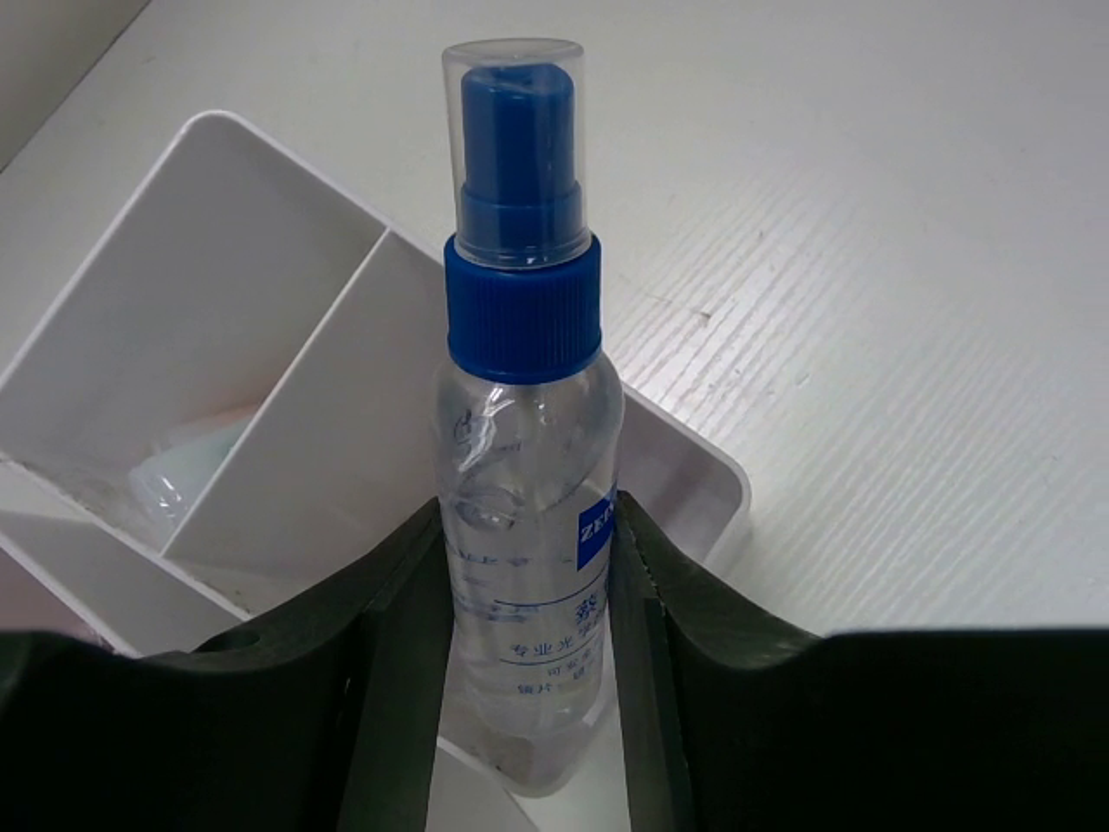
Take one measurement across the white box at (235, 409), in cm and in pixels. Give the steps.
Physical size ≈ 11.2 cm
Opposite edges: (90, 615), (375, 214)
Size in the image = sqrt((375 - 90)^2 + (615 - 214)^2) = 492 px
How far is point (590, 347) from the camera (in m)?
0.10
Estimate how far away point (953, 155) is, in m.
0.24
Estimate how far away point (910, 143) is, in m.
0.24
